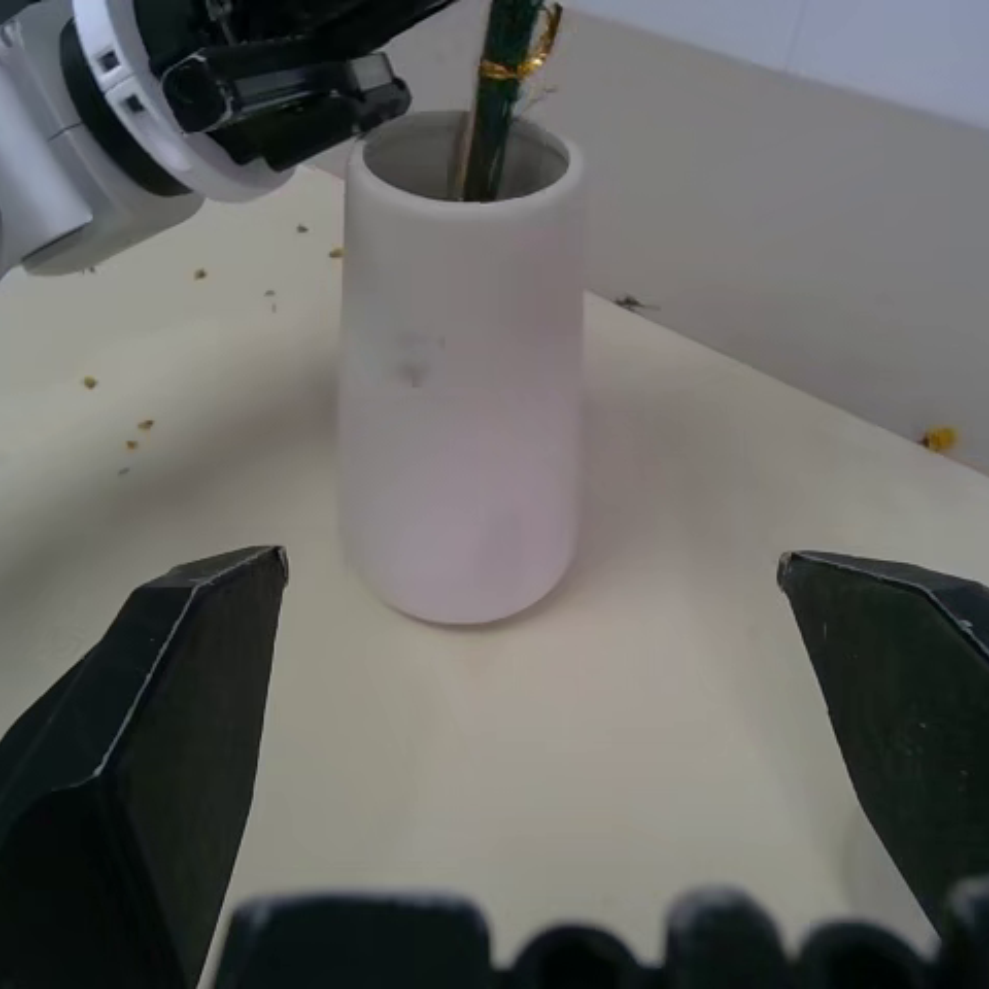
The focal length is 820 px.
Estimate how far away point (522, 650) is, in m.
0.260
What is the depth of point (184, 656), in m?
0.070
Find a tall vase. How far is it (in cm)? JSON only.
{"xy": [462, 394], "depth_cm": 20.5}
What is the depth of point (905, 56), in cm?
59.3
